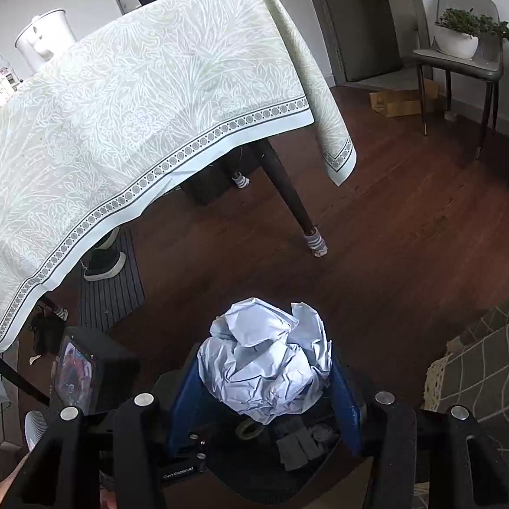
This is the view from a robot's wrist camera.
**Question:** At what distance from the camera does the large crumpled white paper ball appear? Give it in cm. Return JSON.
**Answer:** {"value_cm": 9.4}

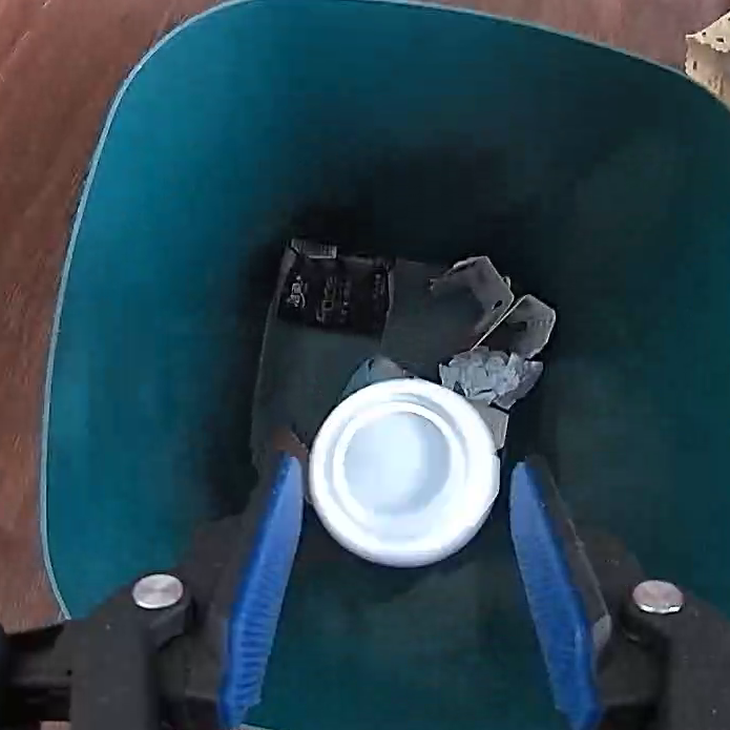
**Question:** At what distance from the camera does the teal bin appear? Give it in cm. Return JSON.
**Answer:** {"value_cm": 21.3}

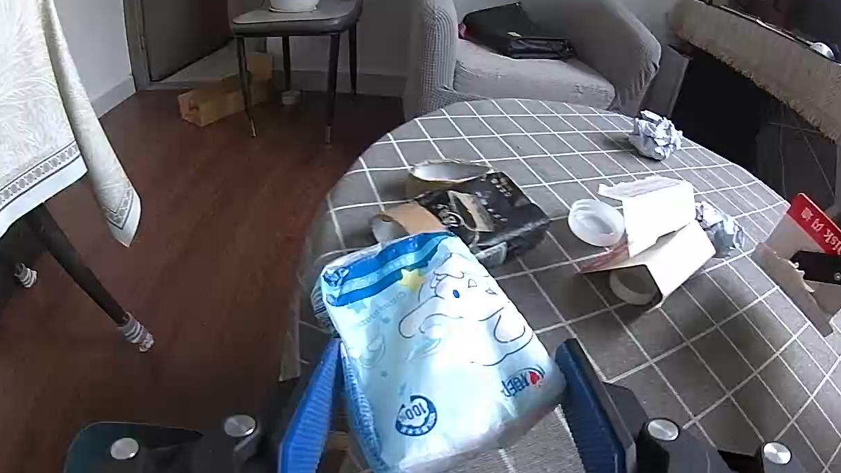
**Question:** At what distance from the camera does the potted plant appear? Give it in cm. Return JSON.
**Answer:** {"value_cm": 120.9}

